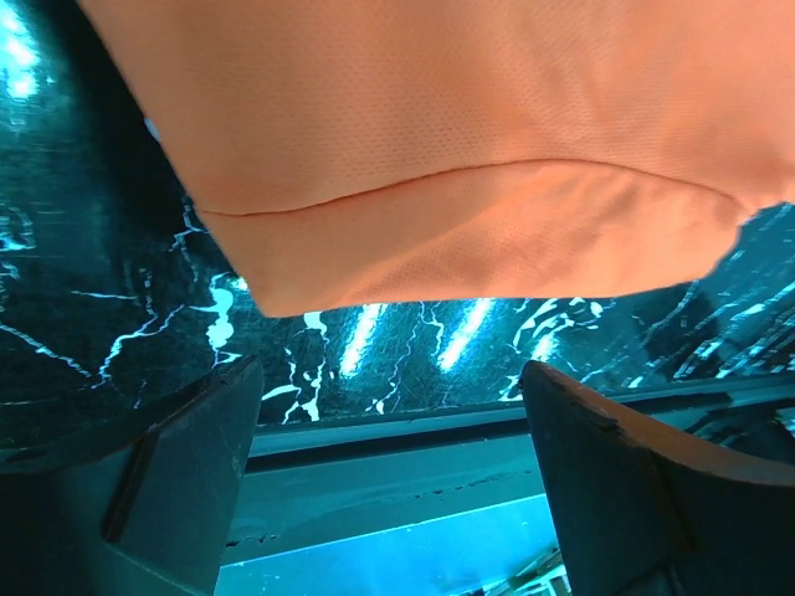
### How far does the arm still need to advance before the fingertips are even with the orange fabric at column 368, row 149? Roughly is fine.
Around 1 cm.

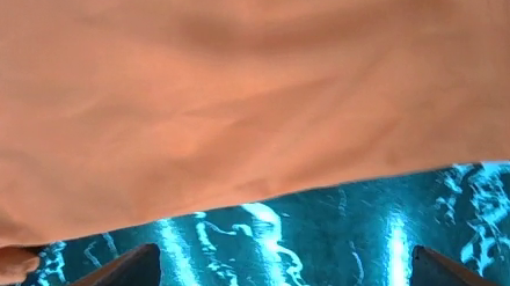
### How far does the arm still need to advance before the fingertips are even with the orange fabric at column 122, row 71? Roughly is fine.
Around 12 cm.

